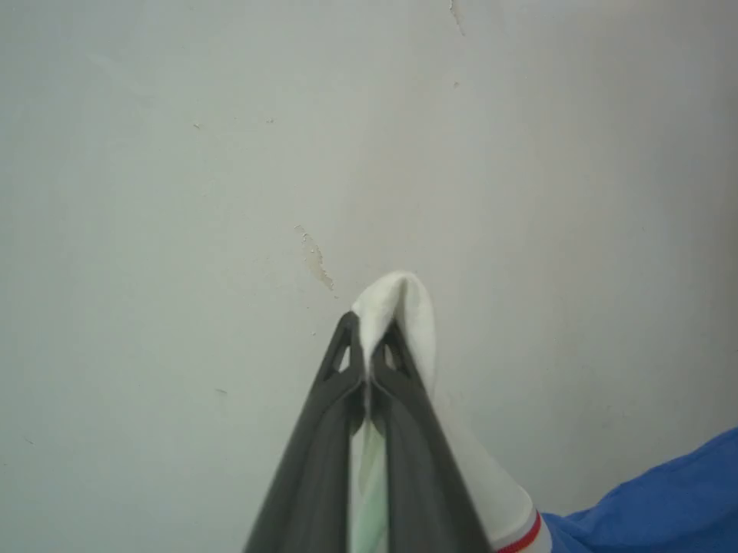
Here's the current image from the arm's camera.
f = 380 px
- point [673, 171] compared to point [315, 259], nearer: Point [315, 259].
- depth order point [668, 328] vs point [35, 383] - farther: Point [668, 328].
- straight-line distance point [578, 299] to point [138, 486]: 611 mm.
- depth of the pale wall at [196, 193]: 448 mm.
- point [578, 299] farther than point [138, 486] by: 125 mm.
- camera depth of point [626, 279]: 570 mm.
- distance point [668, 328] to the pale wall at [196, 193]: 704 mm.
